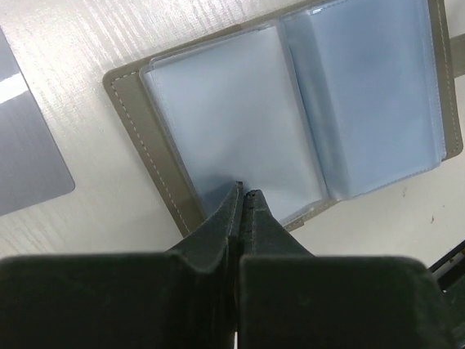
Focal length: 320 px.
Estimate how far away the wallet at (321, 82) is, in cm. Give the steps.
Physical span ≈ 9.8 cm
Opposite edges: (294, 5), (362, 194)
Apparent span = √((362 - 294)² + (194 - 5)²) = 201 px
Depth = focal length × physical span / apparent span = 320 × 9.8 / 201 = 15.6 cm
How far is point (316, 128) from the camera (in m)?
0.156
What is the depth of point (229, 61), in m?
0.131
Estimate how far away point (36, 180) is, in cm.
12.4
